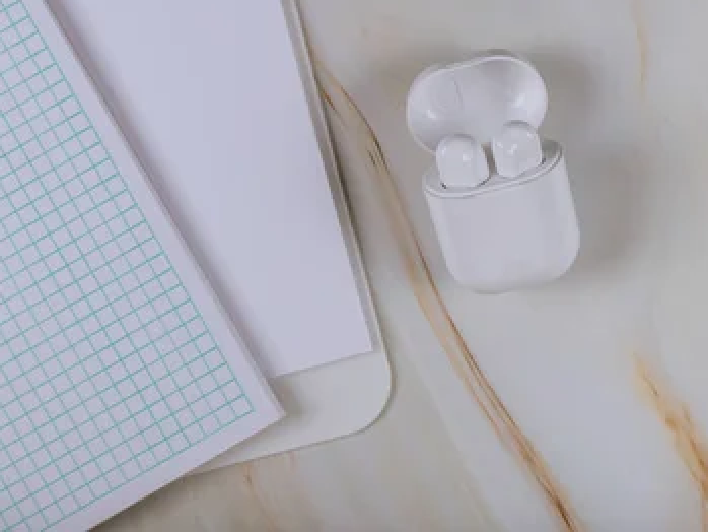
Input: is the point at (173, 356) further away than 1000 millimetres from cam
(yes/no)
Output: No.
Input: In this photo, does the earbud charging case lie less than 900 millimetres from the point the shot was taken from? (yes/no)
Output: Yes.
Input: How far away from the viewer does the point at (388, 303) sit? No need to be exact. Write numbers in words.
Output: Five hundred seventy-five millimetres.
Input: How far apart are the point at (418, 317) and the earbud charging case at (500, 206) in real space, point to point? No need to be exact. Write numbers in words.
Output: Seventy-two millimetres.
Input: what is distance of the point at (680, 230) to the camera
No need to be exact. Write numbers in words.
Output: Five hundred seventy-two millimetres.
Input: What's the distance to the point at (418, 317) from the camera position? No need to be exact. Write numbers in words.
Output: Five hundred seventy-five millimetres.
